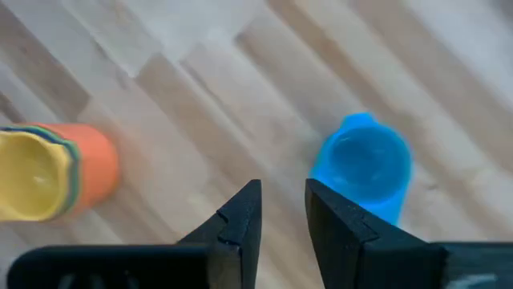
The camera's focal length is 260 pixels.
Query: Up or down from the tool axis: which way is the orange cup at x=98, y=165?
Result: Down.
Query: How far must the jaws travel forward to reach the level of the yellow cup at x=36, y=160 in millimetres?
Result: 102 millimeters.
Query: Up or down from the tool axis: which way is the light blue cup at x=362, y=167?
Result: Down.
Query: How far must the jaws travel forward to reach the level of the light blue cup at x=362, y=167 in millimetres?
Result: 89 millimeters.
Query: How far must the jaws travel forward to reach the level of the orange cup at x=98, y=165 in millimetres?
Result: 111 millimeters.
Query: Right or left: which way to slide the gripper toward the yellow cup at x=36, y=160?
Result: Left.
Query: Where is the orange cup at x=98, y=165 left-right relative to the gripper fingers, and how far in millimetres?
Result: 155 millimeters to the left.
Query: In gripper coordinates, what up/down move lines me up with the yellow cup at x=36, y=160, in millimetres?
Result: 32 millimeters down.
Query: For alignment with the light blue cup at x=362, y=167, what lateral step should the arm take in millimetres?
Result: 68 millimeters to the right.
